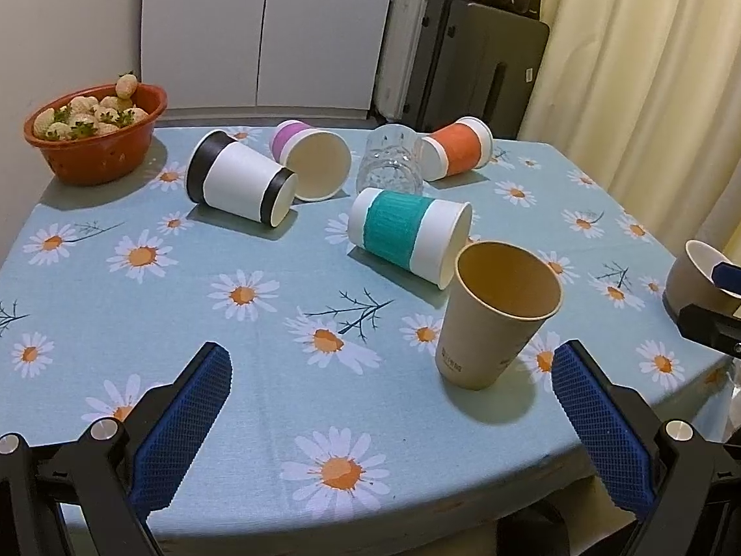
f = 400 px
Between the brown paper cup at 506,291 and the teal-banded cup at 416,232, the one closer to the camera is the brown paper cup.
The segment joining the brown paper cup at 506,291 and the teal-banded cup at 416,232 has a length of 8.6 cm.
